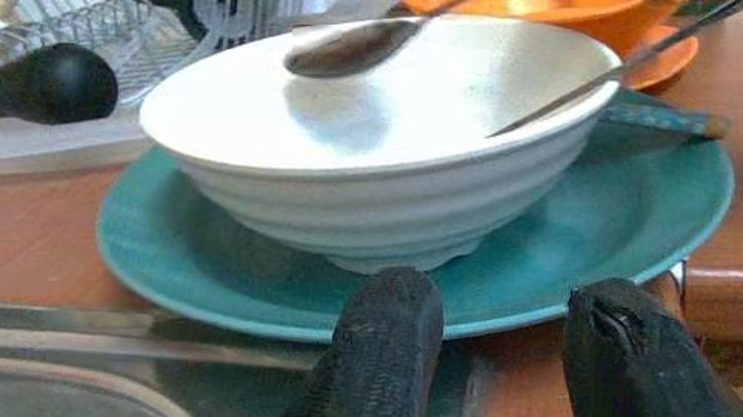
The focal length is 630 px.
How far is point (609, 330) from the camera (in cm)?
8.2
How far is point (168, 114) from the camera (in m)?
0.20
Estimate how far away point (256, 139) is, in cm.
24.7
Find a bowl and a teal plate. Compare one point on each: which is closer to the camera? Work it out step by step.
Bowl: pixel (369, 170), depth ~ 14.7 cm
Teal plate: pixel (643, 199), depth ~ 22.9 cm
Comparison: 14.7 < 22.9
Answer: bowl
